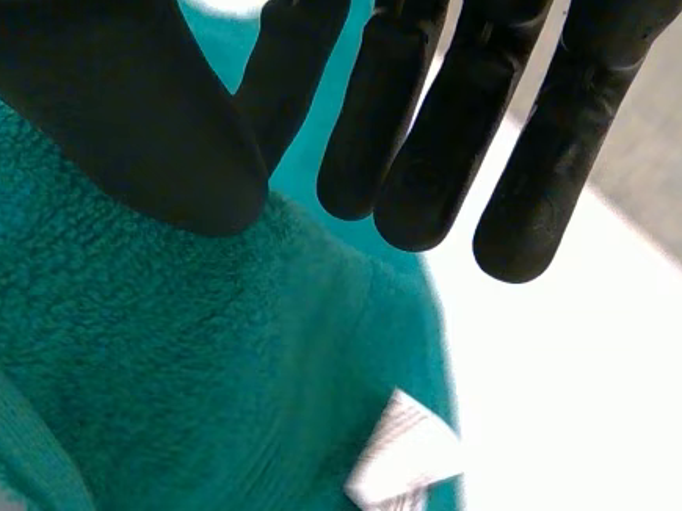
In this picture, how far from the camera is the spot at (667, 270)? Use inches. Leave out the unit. 22.8
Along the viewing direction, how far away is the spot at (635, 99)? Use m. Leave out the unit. 0.552
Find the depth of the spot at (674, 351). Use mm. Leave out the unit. 475
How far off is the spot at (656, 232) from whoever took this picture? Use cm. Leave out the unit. 57.6
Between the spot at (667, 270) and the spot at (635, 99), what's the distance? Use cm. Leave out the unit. 16.0
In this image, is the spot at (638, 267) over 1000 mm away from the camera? No.
